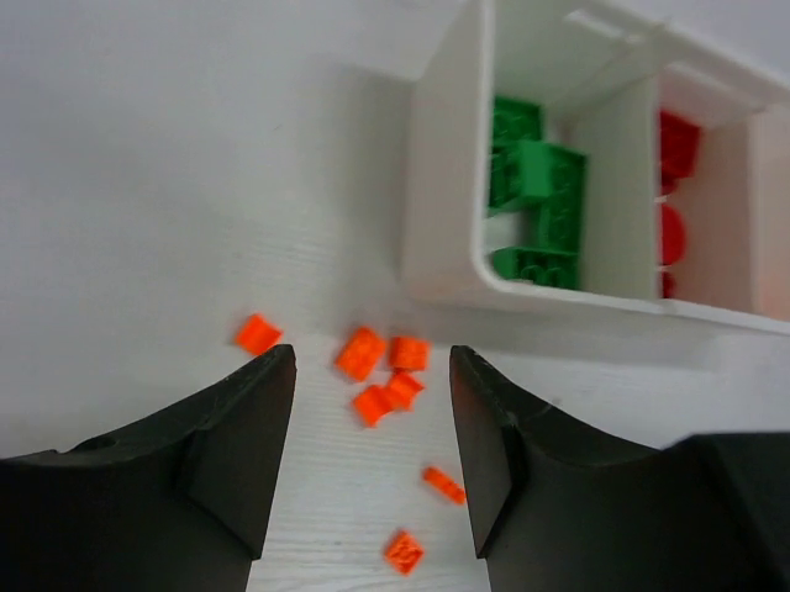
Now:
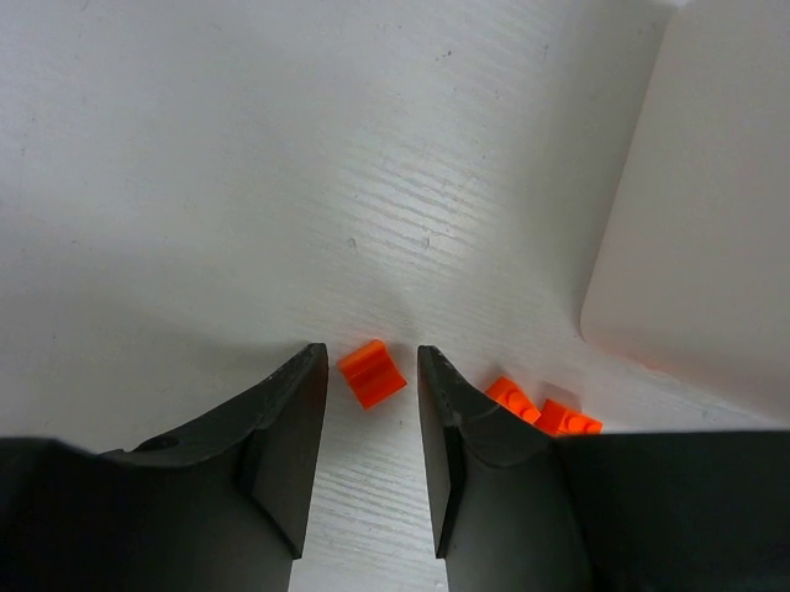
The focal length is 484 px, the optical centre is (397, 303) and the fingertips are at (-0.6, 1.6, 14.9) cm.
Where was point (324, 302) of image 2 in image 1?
[224, 297]
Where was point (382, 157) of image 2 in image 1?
[250, 198]
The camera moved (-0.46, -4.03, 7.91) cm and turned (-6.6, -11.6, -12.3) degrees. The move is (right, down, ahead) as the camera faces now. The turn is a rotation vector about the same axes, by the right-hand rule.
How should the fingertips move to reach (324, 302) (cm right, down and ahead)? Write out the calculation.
Match in image 1: (224, 297)
Lens distortion: small
With the camera's turn undone = (224, 297) rotated by (6.6, 11.6, 12.3) degrees = (337, 218)
Shift in y = 218 - 302 = -84 px
Pixels from centre = 218 - 303 = -85 px
Depth = (focal length * move down - pixels from centre * move ahead) / shift = (484 * (-4.03) - (-85) * 7.91) / (-84) = (-1950.52 - (-672.35)) / (-84) = -1278.17 / (-84) = 15.2 cm
Right of the camera = (x - centre x) * depth / focal length = (324 - 397) * 15.2 / 484 = -2.3 cm
Down from the camera = (y - centre y) * depth / focal length = (302 - 303) * 15.2 / 484 = 0.0 cm
Offset = (right, down, depth) - fingertips = (-2.3, 0.0, 15.2) - (-0.6, 1.6, 14.9) = (-1.7, -1.6, 0.3) cm
Would closing now pinch that exact spot? maybe
